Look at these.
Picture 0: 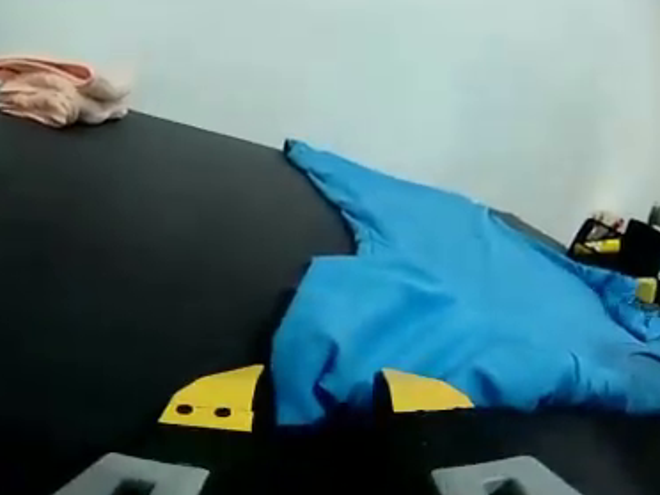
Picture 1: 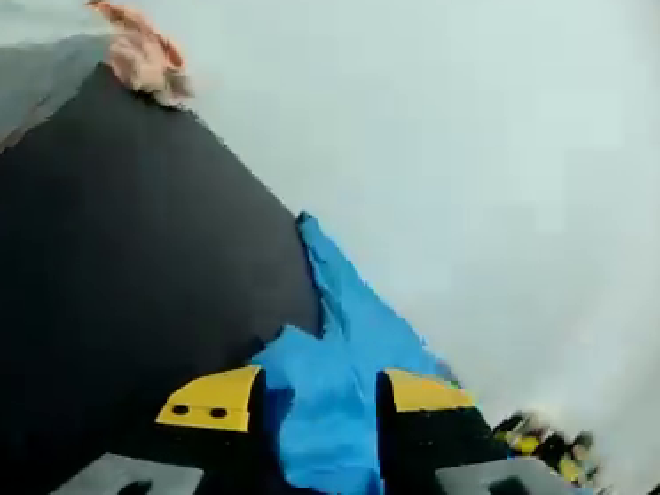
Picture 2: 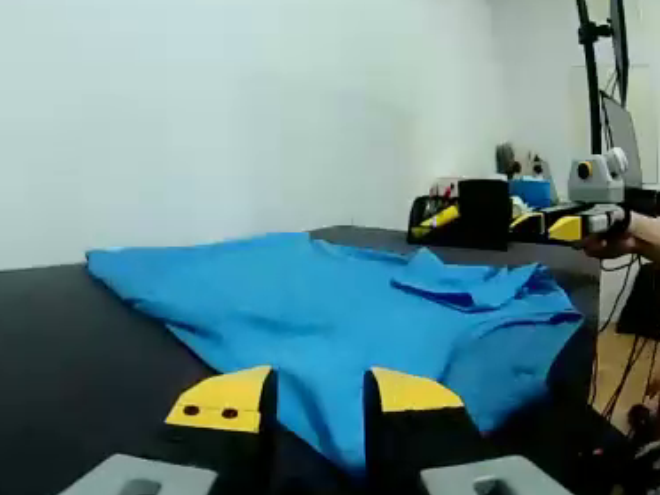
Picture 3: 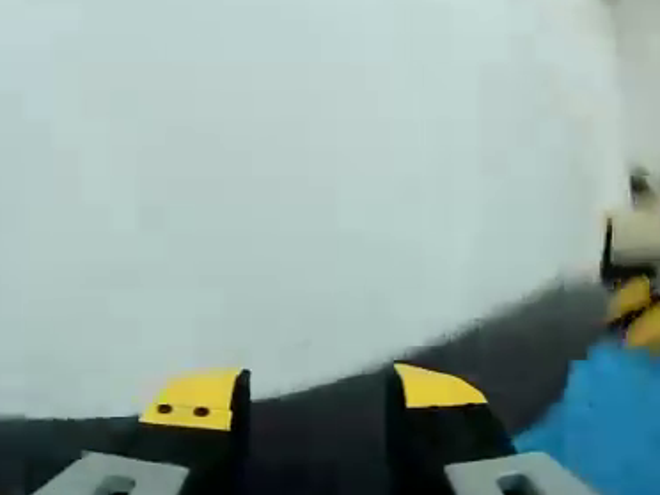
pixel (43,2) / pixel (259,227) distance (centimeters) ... 19.9
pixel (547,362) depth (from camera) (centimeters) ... 29.2
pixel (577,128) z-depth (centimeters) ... 62.2
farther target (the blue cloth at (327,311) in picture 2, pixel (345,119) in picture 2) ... pixel (345,119) in picture 2
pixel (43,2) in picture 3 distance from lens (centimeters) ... 13.1
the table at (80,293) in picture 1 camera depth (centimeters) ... 11.4
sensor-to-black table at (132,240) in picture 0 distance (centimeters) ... 18.2
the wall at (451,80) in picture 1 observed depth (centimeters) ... 65.7
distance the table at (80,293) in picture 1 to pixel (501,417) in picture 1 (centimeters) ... 152.4
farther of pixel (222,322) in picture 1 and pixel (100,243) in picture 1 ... pixel (222,322) in picture 1
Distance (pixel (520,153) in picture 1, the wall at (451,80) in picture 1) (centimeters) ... 25.5
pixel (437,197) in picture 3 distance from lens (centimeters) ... 33.9
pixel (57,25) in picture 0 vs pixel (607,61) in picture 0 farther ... pixel (607,61) in picture 0
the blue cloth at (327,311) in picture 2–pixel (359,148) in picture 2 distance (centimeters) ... 79.9
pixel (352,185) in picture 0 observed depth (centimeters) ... 48.4
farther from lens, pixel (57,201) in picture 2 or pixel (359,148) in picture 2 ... pixel (359,148) in picture 2
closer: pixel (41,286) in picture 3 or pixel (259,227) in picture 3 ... pixel (41,286) in picture 3
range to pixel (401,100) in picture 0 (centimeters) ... 69.9
